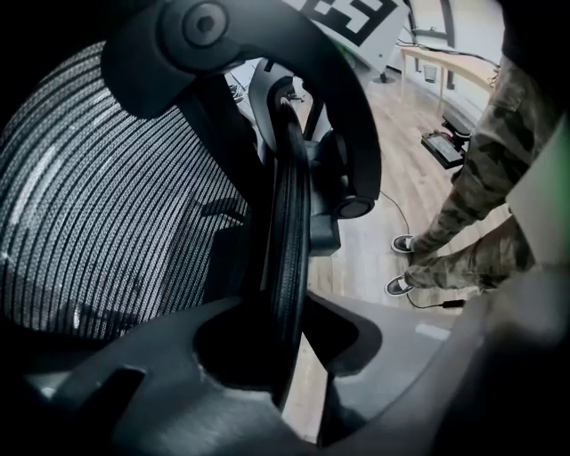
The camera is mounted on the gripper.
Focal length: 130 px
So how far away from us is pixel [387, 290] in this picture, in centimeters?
60.7 centimeters.
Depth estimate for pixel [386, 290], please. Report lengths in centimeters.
61.2 centimeters.
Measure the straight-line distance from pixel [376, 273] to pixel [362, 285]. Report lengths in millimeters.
109 millimeters.
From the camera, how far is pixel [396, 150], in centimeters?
87.9 centimeters.
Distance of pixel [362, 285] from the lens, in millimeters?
696 millimeters.
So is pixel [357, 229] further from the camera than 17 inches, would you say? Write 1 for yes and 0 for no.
1
